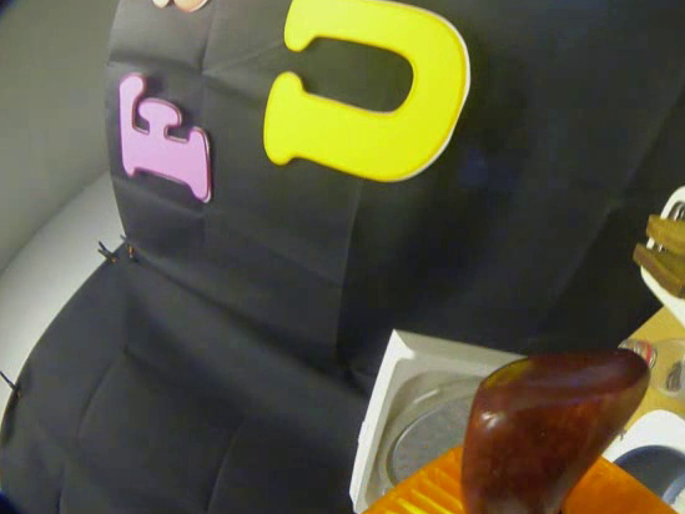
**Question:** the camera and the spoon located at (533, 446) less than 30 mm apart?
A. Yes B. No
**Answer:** B

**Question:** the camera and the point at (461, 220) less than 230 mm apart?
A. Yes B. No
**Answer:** B

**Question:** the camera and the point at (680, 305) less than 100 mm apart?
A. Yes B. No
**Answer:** B

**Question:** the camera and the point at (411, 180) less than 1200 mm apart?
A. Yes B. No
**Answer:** A

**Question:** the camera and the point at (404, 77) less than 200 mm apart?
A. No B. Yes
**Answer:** A

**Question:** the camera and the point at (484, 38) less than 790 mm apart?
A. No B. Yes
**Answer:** B

